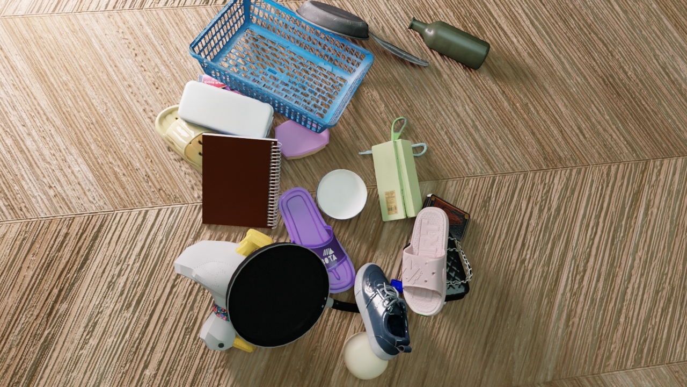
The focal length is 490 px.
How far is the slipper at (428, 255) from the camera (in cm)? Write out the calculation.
Edge pixels: (426, 207), (422, 315)
Actual span across the line of sight ≈ 23.3 cm
Span in the image = √((426 − 422)² + (315 − 207)²) = 108 px
Depth = focal length × actual span / span in the image = 490 × 23.3 / 108 = 105.7 cm
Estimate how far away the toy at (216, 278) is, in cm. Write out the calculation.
Edge pixels: (249, 229), (249, 352)
Actual span across the line of sight ≈ 26.6 cm
Span in the image = 352 − 229 = 123 px
Depth = focal length × actual span / span in the image = 490 × 26.6 / 123 = 106.0 cm
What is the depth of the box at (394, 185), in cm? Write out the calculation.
Edge pixels: (390, 141), (402, 219)
Actual span across the line of sight ≈ 18.9 cm
Span in the image = √((402 − 390)² + (219 − 141)²) = 79 px
Depth = focal length × actual span / span in the image = 490 × 18.9 / 79 = 117.2 cm
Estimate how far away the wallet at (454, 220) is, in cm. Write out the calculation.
Edge pixels: (423, 204), (466, 228)
Actual span across the line of sight ≈ 11.6 cm
Span in the image = √((466 − 423)² + (228 − 204)²) = 49 px
Depth = focal length × actual span / span in the image = 490 × 11.6 / 49 = 116.0 cm
